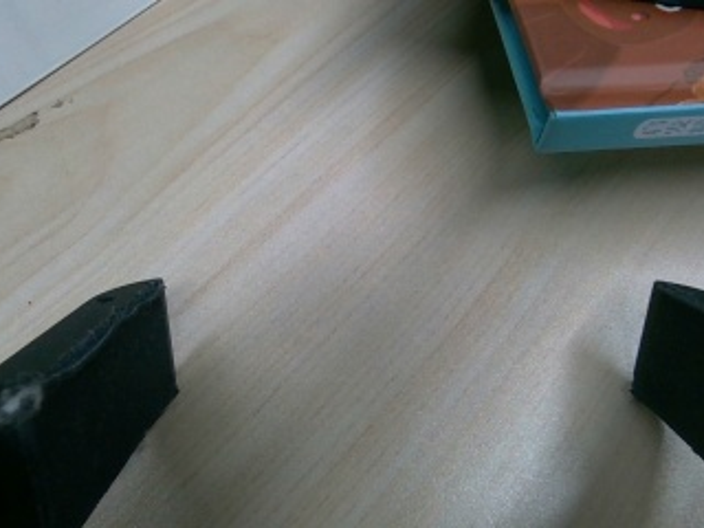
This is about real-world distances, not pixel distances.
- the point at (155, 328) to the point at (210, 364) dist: 24 millimetres
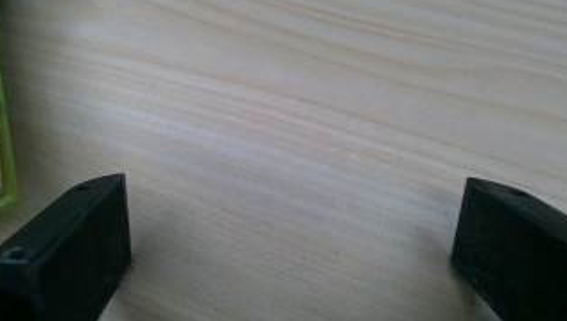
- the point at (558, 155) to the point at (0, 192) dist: 147 millimetres
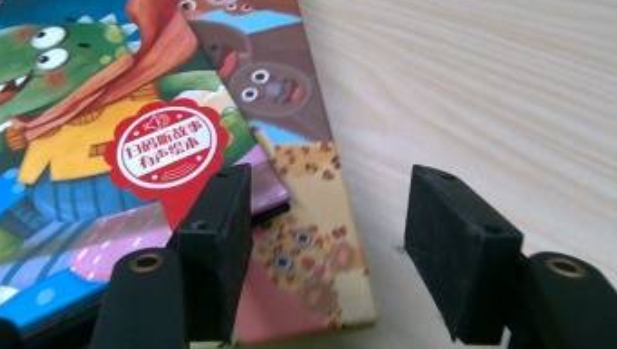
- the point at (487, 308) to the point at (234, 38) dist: 130 millimetres
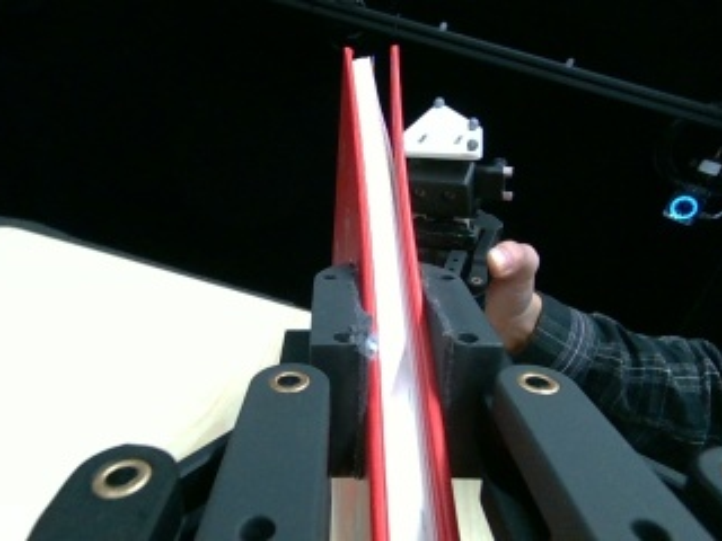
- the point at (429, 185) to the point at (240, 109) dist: 1102 millimetres
